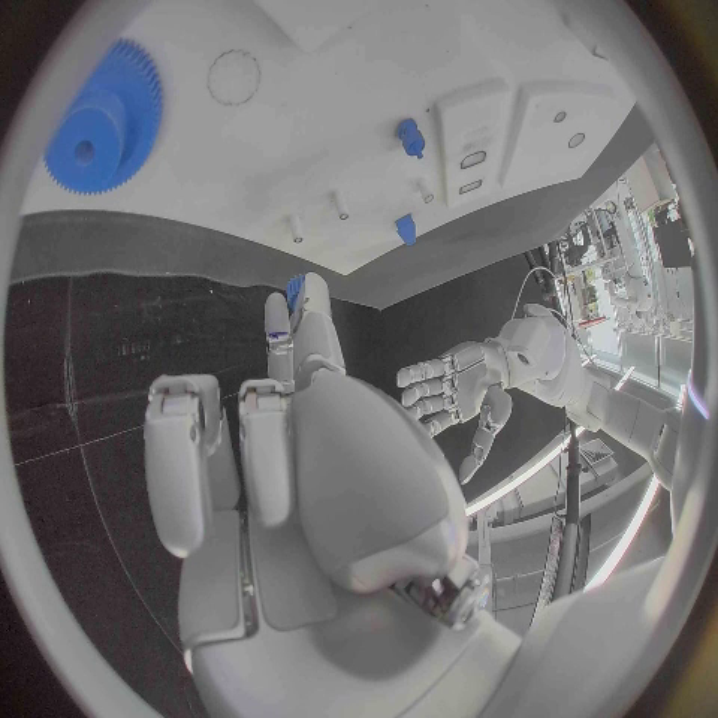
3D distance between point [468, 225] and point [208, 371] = 26.8 inches.
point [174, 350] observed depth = 16.8 inches.
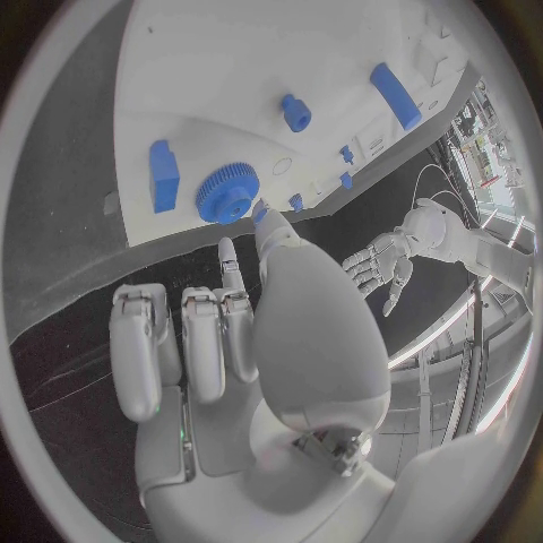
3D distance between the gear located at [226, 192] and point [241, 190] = 0.5 inches.
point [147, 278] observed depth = 20.3 inches.
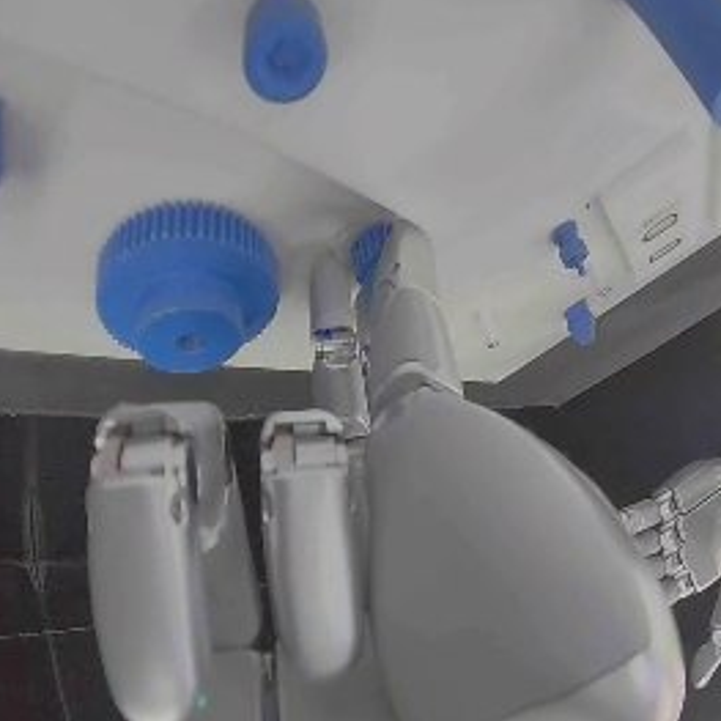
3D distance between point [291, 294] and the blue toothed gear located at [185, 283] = 2.2 inches.
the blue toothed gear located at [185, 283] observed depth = 4.0 inches.
